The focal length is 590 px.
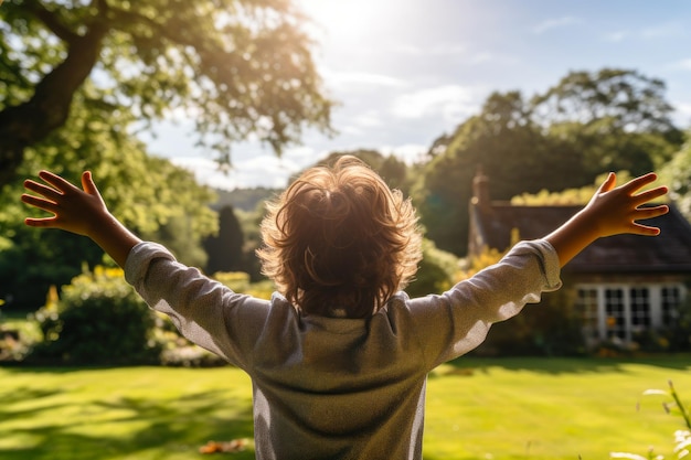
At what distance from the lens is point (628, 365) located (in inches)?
502

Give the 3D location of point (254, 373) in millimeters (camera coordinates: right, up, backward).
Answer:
(-235, -370, -1529)

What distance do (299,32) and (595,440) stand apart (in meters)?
8.61

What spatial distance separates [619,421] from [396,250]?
654 cm

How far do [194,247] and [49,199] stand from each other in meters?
32.6

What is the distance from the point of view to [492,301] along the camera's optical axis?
1.53m

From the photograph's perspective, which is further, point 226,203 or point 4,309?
point 226,203

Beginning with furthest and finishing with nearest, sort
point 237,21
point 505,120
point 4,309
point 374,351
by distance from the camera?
point 505,120 > point 4,309 > point 237,21 > point 374,351

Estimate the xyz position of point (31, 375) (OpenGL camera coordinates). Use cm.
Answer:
(-596, -277, -1124)

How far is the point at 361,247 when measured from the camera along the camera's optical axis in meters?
1.61

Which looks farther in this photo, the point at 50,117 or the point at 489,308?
the point at 50,117

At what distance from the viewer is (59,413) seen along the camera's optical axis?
7.72 meters

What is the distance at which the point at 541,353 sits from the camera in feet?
48.7

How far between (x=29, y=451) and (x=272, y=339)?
5.54 m

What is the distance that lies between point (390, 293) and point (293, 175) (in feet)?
2.10

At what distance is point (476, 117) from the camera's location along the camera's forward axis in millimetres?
37625

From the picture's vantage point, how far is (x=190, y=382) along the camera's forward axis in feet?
34.9

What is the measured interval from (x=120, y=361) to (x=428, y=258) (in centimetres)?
820

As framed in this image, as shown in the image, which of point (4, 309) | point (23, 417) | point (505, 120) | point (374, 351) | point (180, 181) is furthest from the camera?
point (505, 120)

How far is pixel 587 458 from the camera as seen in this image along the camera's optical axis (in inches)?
209

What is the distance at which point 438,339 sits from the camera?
1511 millimetres

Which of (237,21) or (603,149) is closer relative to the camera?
(237,21)

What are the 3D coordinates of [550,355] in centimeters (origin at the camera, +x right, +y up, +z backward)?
(505, -310, -1460)
